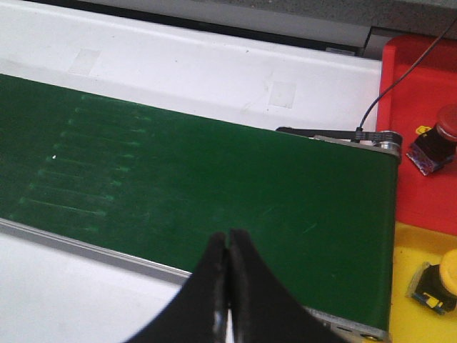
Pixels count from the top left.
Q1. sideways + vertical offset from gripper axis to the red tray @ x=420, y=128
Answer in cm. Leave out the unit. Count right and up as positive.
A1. +19.9, -2.5

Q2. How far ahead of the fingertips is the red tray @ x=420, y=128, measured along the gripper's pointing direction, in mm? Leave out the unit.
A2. 265

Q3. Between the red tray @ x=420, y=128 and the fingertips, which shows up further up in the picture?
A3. the red tray @ x=420, y=128

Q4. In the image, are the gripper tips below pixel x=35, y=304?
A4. no

